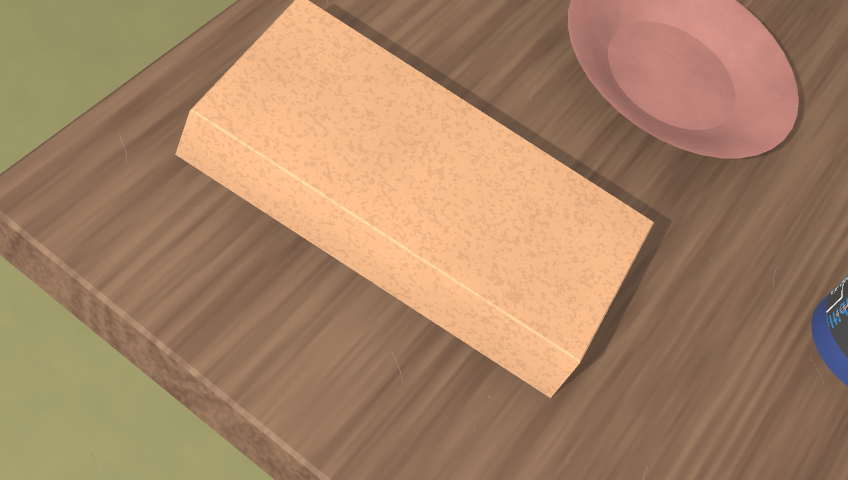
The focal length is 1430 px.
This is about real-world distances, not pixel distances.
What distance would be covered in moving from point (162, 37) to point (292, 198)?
1.263 meters

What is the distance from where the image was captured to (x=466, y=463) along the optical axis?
2.148 ft

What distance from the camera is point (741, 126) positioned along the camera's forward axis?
0.842 metres

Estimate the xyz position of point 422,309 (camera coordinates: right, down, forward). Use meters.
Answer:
(-0.001, 0.034, 0.691)

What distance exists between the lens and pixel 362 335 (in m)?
0.676

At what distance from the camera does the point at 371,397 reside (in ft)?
2.157

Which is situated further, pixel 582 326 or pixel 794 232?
pixel 794 232

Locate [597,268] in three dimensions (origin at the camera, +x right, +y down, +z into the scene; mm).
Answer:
(85, 14, 702)

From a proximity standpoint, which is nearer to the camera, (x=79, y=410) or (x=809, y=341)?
(x=809, y=341)

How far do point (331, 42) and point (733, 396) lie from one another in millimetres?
274

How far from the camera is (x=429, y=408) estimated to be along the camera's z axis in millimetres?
665

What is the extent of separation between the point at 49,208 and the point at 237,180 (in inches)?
3.53

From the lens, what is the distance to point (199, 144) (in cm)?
68.5

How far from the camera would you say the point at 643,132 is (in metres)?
0.824

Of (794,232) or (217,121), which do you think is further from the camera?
(794,232)

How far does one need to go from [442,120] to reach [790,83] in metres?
0.257

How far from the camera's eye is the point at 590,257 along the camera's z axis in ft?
2.311
